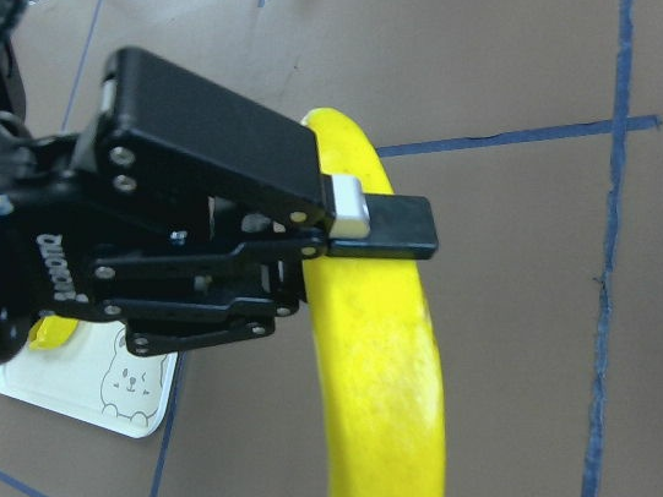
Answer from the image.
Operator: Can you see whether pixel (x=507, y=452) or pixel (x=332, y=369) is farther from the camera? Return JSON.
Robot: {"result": "pixel (x=507, y=452)"}
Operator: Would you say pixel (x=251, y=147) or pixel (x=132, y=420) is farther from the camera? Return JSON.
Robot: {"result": "pixel (x=132, y=420)"}
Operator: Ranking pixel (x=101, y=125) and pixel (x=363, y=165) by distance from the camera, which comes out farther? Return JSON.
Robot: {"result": "pixel (x=363, y=165)"}
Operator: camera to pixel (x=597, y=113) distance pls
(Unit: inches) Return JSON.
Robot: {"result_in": 15.7}
